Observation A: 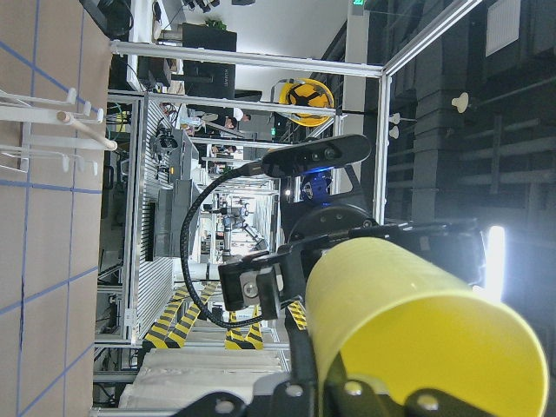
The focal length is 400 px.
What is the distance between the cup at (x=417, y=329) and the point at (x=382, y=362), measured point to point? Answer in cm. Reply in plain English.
Measured point to point, the cup at (x=417, y=329) and the point at (x=382, y=362) are 2.5 cm apart.
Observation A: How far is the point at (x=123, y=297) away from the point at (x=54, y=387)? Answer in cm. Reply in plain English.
Straight-line distance, the point at (x=123, y=297) to the point at (x=54, y=387): 84.8 cm.
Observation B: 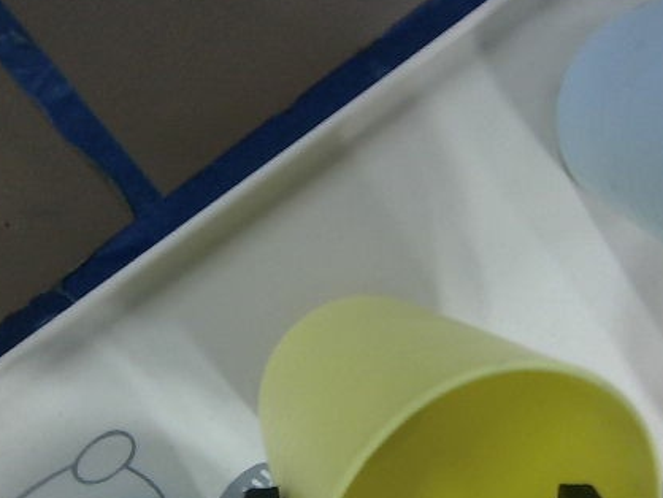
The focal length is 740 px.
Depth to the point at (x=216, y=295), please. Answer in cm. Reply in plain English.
In camera coordinates, the point at (x=216, y=295) has a depth of 20.2 cm.
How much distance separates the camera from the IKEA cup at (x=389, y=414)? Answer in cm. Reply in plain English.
The camera is separated from the IKEA cup at (x=389, y=414) by 13.5 cm.
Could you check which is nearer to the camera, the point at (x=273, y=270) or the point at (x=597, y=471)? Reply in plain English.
In the depth comparison of the point at (x=273, y=270) and the point at (x=597, y=471), the closer one is the point at (x=597, y=471).
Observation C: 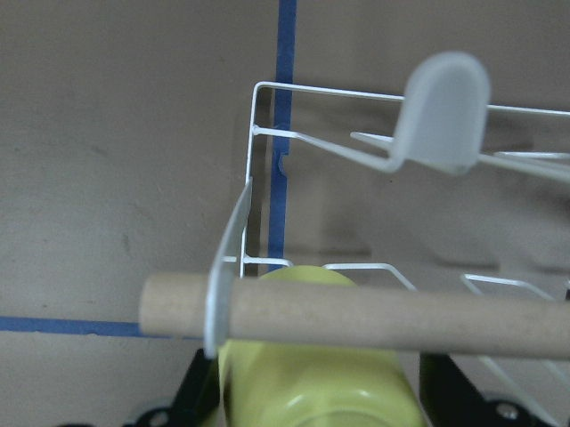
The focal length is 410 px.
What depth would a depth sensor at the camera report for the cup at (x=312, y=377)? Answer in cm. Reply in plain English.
The depth of the cup at (x=312, y=377) is 11.0 cm.
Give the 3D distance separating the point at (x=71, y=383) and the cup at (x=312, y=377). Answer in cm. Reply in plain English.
The distance from the point at (x=71, y=383) to the cup at (x=312, y=377) is 23.7 cm.
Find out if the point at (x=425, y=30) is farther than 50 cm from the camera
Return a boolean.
false
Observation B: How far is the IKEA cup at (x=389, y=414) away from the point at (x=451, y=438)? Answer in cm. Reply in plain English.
Measured point to point, the IKEA cup at (x=389, y=414) and the point at (x=451, y=438) are 6.7 cm apart.
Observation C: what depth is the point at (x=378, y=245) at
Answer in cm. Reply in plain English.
The distance from the camera to the point at (x=378, y=245) is 26.5 cm.
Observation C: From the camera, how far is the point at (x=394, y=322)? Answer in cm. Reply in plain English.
The picture puts the point at (x=394, y=322) at a depth of 8.7 cm.
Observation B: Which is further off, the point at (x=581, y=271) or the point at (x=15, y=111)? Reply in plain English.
Depth comparison of the point at (x=581, y=271) and the point at (x=15, y=111): the farther is the point at (x=581, y=271).
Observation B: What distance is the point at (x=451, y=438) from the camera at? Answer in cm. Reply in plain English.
The point at (x=451, y=438) sits 19.5 cm from the camera.
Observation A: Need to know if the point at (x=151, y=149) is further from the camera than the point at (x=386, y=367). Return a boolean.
true
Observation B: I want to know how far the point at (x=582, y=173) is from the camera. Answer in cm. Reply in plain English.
Looking through the camera, the point at (x=582, y=173) is about 19.4 cm away.
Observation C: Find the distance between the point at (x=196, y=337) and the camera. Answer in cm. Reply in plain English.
The z-distance from the camera to the point at (x=196, y=337) is 8.8 cm.
